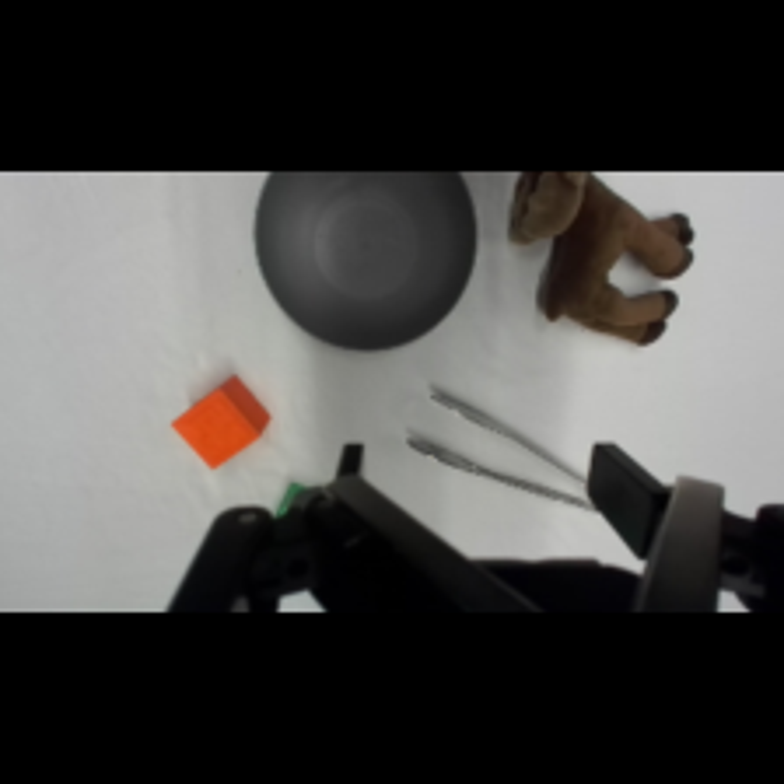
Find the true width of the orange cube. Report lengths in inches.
Around 3 inches across.

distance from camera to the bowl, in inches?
I'd say 15 inches.

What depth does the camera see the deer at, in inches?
The depth is 14 inches.

